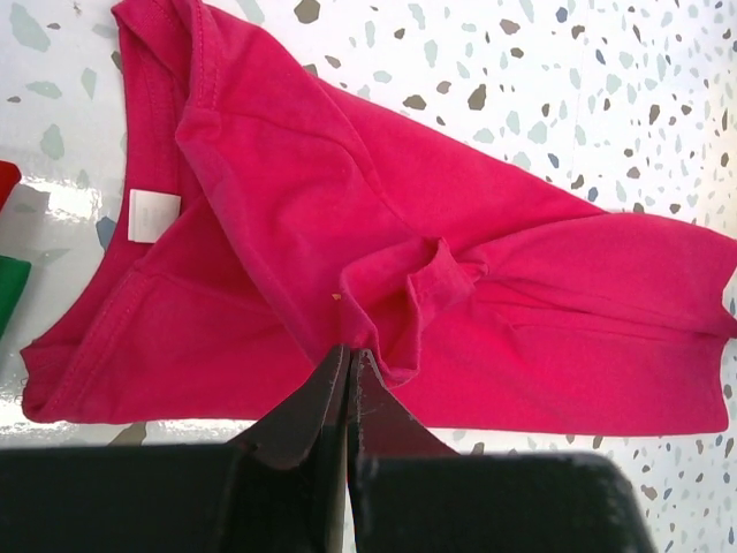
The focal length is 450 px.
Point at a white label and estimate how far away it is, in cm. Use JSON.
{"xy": [152, 210], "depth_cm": 22.9}
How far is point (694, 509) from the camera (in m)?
0.497
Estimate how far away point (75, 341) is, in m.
0.224
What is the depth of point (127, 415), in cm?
22.6
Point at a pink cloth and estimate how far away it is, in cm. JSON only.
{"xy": [515, 305], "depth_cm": 35.6}
